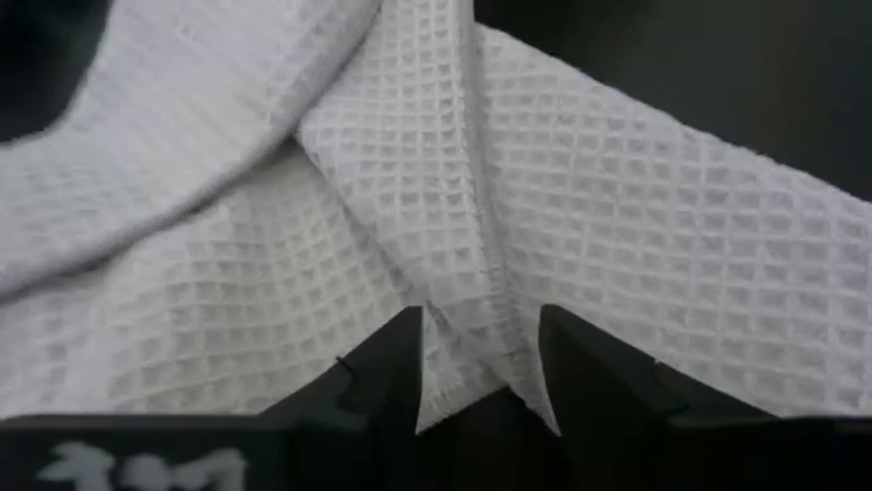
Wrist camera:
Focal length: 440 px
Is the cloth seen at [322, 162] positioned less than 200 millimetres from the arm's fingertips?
yes

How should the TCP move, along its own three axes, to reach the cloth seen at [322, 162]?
left: 50 millimetres, up: 29 millimetres, forward: 56 millimetres

